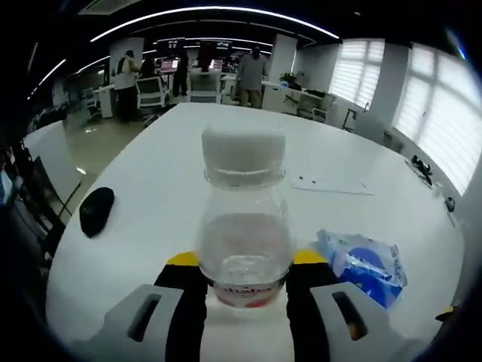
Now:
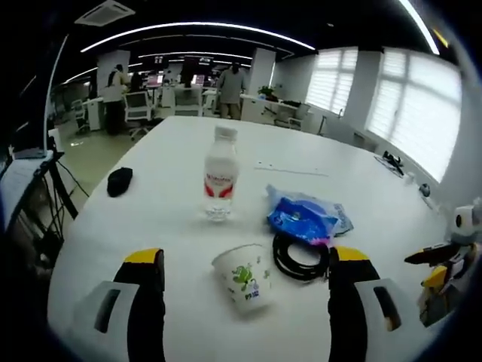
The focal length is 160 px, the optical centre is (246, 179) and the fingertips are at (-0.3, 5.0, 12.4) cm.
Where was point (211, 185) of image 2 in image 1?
[229, 297]
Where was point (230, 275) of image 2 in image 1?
out of view
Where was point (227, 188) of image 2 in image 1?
[260, 299]
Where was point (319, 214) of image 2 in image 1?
[382, 282]
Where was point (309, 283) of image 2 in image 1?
out of view
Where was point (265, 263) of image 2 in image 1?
out of view
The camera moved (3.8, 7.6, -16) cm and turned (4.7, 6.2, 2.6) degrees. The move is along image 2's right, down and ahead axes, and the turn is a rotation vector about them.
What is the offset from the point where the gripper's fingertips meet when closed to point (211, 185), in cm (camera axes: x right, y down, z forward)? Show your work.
Match in image 1: (229, 297)
Lens distortion: too large to triangulate
Depth ≈ 24.1 cm
Right of the camera ≈ -5.4 cm
Down from the camera ≈ 0.8 cm
Offset = (right, down, depth) - fingertips = (-5.4, 0.8, 24.1) - (-0.3, 5.0, 12.4) = (-5.1, -4.2, 11.7) cm
Between the fingers? no
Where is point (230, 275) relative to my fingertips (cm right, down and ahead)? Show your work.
Match in image 1: out of view, so can't triangulate
Depth ≈ 16.6 cm
Right of the camera ≈ -2.0 cm
Down from the camera ≈ 11.5 cm
Offset = (right, down, depth) - fingertips = (-2.0, 11.5, 16.6) - (-0.3, 5.0, 12.4) = (-1.7, 6.5, 4.2) cm
Between the fingers? no
